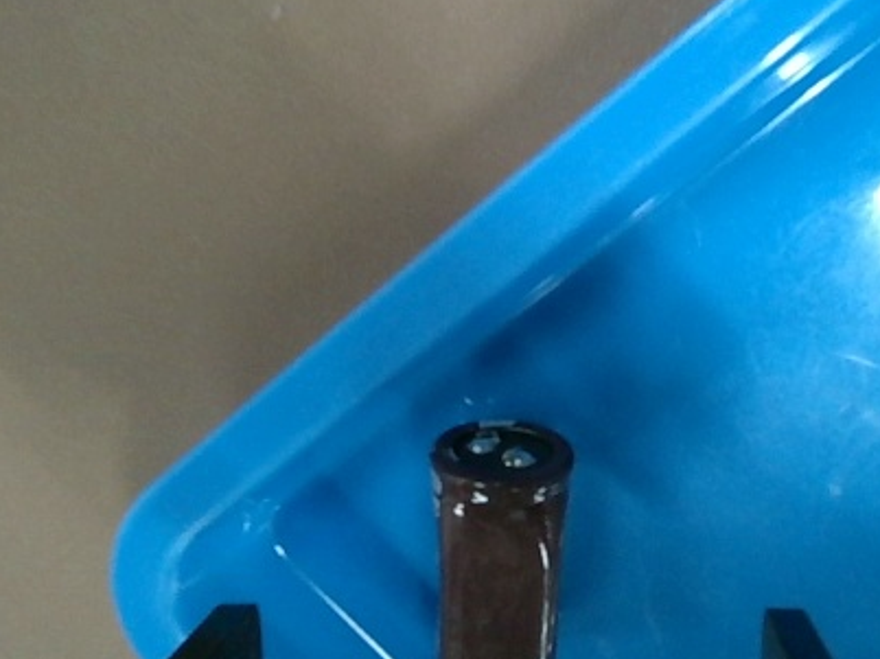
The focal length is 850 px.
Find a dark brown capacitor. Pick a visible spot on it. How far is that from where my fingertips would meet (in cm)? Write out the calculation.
Where the fingertips would meet: pixel (511, 654), depth: about 16.4 cm
Dark brown capacitor: pixel (500, 579), depth: about 16.9 cm
Ahead = object depth - fingertip depth = 16.9 - 16.4 = 0.5 cm
Right of the fingertips: about -0.3 cm
Down from the fingertips: about -1.3 cm
Distance = sqrt(ahead^2 + right^2 + down^2) = sqrt(0.5^2 + (-0.3)^2 + (-1.3)^2) = 1.4 cm
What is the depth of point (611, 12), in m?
0.16
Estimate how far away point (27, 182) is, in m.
0.18
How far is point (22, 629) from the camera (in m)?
0.22
